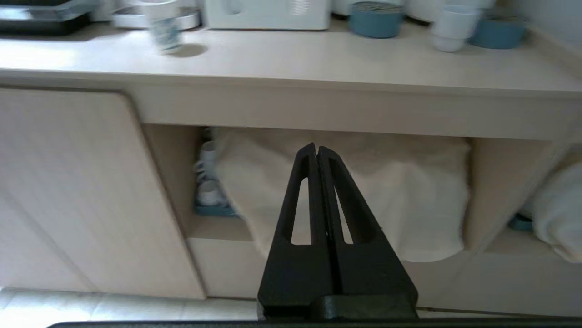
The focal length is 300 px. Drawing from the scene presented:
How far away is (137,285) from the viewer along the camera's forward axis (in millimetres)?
1011

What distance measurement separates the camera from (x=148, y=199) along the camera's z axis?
70.0 centimetres

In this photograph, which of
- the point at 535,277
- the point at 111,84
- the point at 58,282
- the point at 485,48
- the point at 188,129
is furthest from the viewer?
the point at 58,282

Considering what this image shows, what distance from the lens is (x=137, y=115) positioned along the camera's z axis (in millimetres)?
555

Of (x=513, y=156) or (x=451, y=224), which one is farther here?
(x=451, y=224)

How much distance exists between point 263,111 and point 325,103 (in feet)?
0.363

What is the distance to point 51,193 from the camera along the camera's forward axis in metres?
0.701

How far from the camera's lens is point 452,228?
32.01 inches

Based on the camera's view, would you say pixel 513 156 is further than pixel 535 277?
No

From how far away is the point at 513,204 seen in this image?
26.62 inches

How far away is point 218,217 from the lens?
2.883ft

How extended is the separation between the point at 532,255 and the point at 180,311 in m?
1.124

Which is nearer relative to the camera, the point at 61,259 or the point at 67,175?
the point at 67,175

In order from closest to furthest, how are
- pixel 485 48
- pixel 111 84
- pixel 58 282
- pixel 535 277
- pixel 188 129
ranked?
pixel 111 84
pixel 485 48
pixel 188 129
pixel 535 277
pixel 58 282

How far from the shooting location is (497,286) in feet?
3.045

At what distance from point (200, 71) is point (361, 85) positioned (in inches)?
10.64

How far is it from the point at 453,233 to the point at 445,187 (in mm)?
135

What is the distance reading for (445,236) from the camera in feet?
2.659

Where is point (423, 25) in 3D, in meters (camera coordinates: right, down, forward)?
(0.326, -0.345, 0.726)

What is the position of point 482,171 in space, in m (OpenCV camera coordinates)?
(0.499, 0.014, 0.768)

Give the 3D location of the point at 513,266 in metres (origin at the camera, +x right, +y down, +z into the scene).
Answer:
(0.638, 0.287, 0.844)

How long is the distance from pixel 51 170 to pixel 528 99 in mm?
949

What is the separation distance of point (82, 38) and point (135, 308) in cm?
90.7
